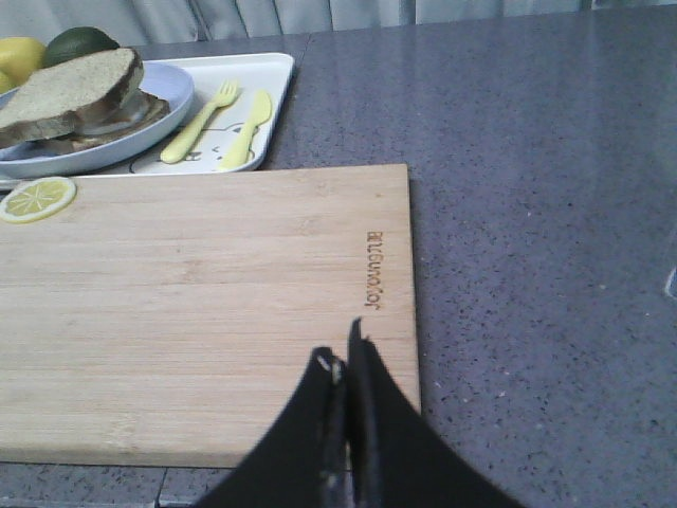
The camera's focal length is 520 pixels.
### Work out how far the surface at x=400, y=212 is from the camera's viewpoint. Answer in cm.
The depth is 36.5 centimetres.

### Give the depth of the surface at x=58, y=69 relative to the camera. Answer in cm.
I'd estimate 51.8 centimetres.

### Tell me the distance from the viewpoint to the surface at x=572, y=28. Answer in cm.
64.4 centimetres.

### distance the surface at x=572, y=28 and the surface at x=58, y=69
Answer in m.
They're about 0.585 metres apart.

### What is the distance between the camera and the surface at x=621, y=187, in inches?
Its depth is about 15.4 inches.

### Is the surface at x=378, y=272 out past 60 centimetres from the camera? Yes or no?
no

